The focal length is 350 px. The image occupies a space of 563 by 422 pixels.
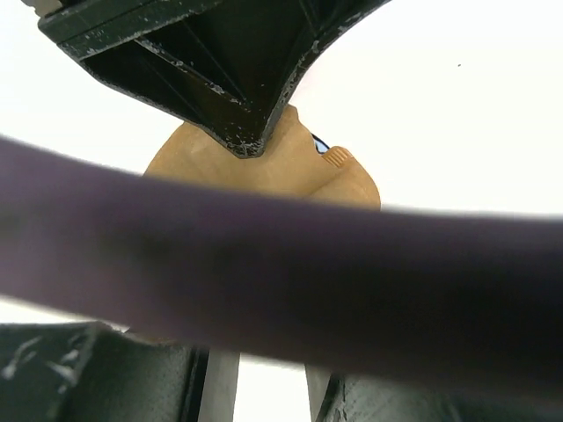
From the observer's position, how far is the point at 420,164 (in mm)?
311

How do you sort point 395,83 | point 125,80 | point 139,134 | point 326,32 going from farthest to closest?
point 395,83
point 139,134
point 125,80
point 326,32

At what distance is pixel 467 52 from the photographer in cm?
32.9

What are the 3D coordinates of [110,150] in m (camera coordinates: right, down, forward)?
(-0.147, -0.054, 0.295)

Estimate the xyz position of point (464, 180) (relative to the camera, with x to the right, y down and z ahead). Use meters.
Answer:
(0.167, -0.030, 0.312)

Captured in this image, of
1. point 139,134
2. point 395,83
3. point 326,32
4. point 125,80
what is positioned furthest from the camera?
point 395,83

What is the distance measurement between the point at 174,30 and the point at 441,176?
0.28m

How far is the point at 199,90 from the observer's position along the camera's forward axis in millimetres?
113

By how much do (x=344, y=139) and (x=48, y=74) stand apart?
268 mm

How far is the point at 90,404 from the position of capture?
0.03m

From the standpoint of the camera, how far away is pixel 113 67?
0.10 meters

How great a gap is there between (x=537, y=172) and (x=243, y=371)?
12.55 inches

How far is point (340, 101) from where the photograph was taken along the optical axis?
1.032ft

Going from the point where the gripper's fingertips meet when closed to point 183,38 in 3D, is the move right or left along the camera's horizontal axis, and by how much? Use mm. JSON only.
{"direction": "left", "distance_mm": 22}

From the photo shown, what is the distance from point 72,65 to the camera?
303 mm

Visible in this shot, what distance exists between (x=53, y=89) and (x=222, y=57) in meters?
0.28

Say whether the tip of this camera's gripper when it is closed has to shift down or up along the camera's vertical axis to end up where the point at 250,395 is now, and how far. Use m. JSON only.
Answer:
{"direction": "down", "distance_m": 0.126}

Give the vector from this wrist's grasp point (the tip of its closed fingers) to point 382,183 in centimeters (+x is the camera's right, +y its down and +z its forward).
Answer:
(9.4, -4.7, 15.8)

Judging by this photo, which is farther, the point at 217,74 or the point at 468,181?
the point at 468,181

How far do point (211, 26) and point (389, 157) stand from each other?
0.25 m

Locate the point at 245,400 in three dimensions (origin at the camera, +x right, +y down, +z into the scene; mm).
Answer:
(-29, 150, 276)

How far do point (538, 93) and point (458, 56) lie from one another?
0.09 metres

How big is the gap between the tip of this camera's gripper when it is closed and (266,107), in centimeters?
6.5

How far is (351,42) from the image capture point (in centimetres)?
32.3

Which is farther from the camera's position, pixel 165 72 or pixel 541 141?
pixel 541 141

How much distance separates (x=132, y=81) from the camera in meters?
0.10

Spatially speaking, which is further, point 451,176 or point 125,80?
point 451,176
